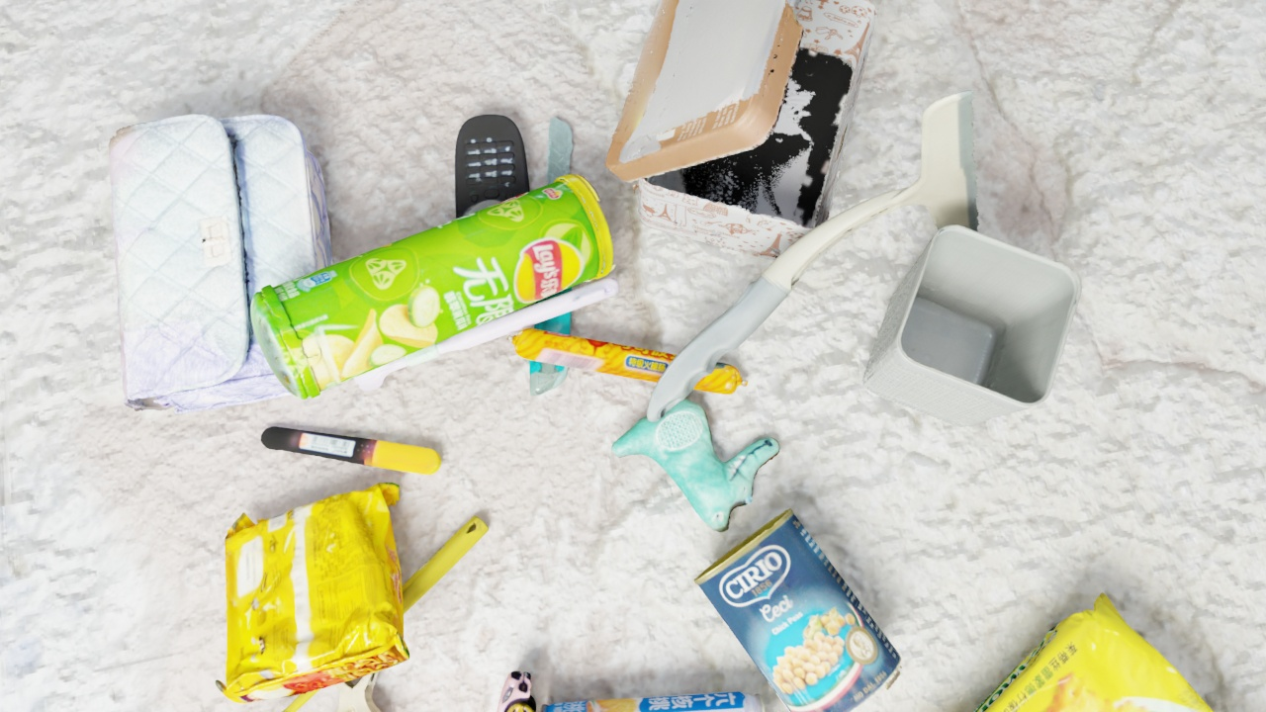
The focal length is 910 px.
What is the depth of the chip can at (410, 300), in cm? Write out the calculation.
Edge pixels: (263, 355), (607, 224)
True size parallel to the image plane ≈ 22.9 cm
Size in pixels = √((607 - 263)² + (355 - 224)²) = 368 px
Depth = focal length · true size / size in pixels = 910 · 22.9 / 368 = 56.6 cm
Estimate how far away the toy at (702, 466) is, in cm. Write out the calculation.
Edge pixels: (641, 419), (750, 502)
True size parallel to the image plane ≈ 9.0 cm
Size in pixels = √((750 - 641)² + (502 - 419)²) = 137 px
Depth = focal length · true size / size in pixels = 910 · 9.0 / 137 = 59.8 cm
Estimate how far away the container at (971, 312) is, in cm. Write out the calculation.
Edge pixels: (1008, 244), (941, 420)
True size parallel to the image plane ≈ 11.9 cm
Size in pixels = √((1008 - 941)² + (420 - 244)²) = 188 px
Depth = focal length · true size / size in pixels = 910 · 11.9 / 188 = 57.6 cm
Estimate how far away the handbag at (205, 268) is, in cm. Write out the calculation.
Edge pixels: (207, 115), (207, 408)
True size parallel to the image plane ≈ 19.6 cm
Size in pixels = 408 - 115 = 293 px
Depth = focal length · true size / size in pixels = 910 · 19.6 / 293 = 60.9 cm
